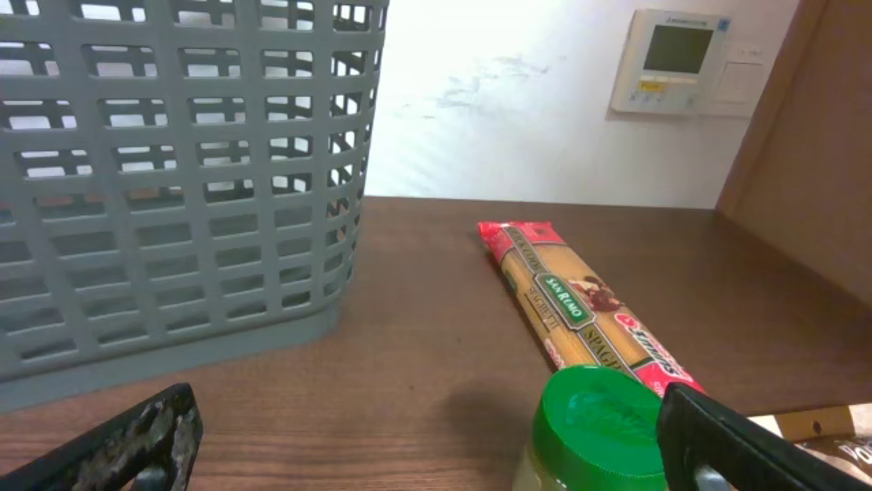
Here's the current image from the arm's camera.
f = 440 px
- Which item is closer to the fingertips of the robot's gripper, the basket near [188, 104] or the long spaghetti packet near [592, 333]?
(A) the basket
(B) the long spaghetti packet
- (A)
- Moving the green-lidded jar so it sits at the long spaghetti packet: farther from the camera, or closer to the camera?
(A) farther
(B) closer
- (A)
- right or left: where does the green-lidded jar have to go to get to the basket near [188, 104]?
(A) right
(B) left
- (B)
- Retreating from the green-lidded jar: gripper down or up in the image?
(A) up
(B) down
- (A)
